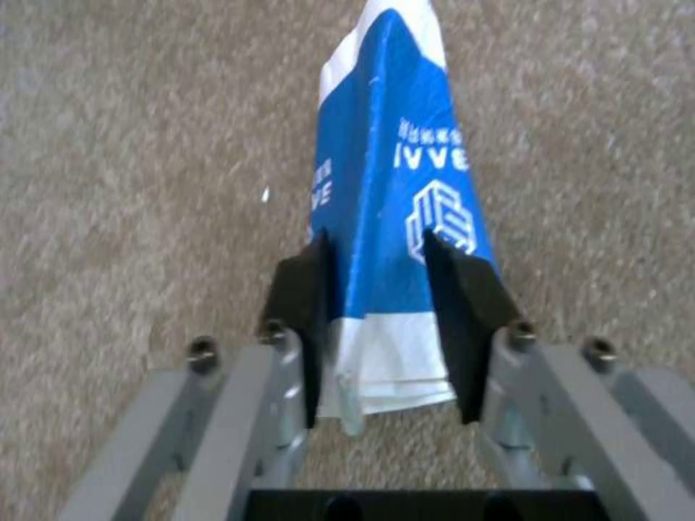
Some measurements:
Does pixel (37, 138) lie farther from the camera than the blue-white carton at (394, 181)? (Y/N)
Y

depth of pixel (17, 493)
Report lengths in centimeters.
Looks like 15.9 centimeters.

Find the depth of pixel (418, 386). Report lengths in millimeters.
The camera is 129 millimeters from pixel (418, 386).

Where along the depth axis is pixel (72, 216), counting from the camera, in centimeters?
Pixel (72, 216) sits about 18.6 centimeters away.

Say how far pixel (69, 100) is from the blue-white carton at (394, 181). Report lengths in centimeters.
It's about 20.0 centimeters.

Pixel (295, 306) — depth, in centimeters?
Depth: 9.3 centimeters.

